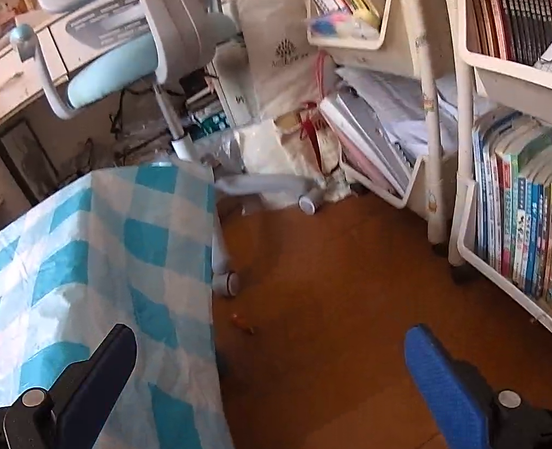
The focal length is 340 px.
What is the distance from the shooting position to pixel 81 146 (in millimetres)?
1381

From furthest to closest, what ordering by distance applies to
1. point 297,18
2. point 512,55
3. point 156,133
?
point 156,133
point 297,18
point 512,55

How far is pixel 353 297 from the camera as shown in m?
0.600

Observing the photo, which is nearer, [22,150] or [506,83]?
[506,83]

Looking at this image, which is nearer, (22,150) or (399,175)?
(399,175)

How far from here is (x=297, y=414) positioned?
1.473ft

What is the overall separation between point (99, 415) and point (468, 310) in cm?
57.3

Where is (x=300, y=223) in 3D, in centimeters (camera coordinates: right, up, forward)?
(6.0, 0.4, 81.6)

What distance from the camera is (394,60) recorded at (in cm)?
45.7

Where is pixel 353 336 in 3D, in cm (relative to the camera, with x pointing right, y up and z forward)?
(13.2, -18.8, 53.4)

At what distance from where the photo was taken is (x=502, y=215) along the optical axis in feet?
1.342

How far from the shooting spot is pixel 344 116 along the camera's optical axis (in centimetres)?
61.9

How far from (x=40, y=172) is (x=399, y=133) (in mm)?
1415

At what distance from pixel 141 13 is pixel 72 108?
0.875 feet

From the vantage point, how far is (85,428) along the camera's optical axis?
64 millimetres

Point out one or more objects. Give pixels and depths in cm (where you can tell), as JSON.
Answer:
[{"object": "blue checked cloth", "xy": [64, 293]}, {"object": "grey swivel chair", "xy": [129, 21], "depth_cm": 48.1}]

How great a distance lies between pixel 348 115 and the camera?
24.24 inches

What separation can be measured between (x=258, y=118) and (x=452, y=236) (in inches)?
19.79
